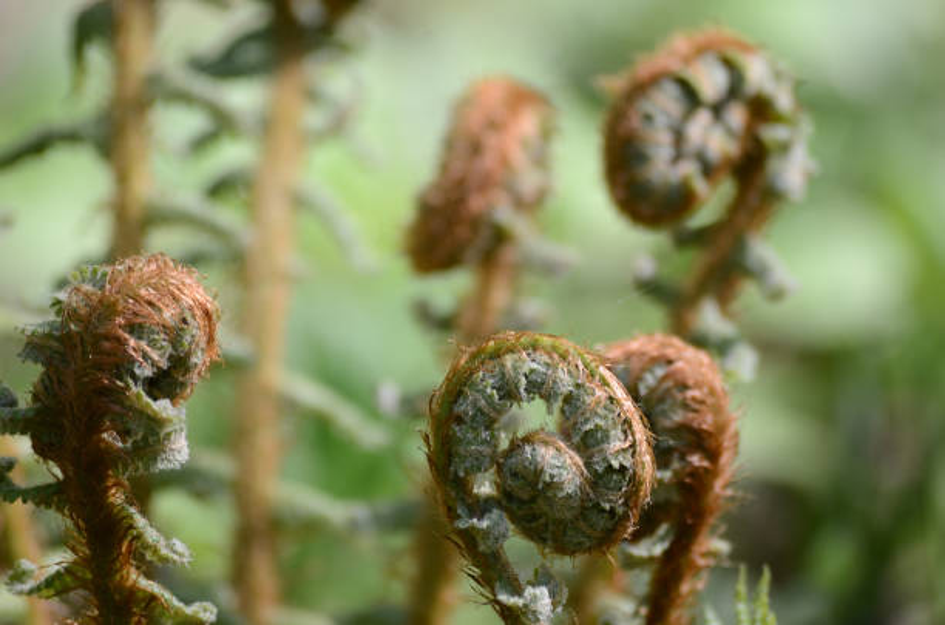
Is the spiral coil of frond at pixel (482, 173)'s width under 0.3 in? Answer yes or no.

no

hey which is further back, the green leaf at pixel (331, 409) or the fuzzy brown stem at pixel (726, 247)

the green leaf

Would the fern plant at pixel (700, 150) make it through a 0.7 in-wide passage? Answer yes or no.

no

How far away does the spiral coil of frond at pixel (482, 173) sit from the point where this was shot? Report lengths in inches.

13 in

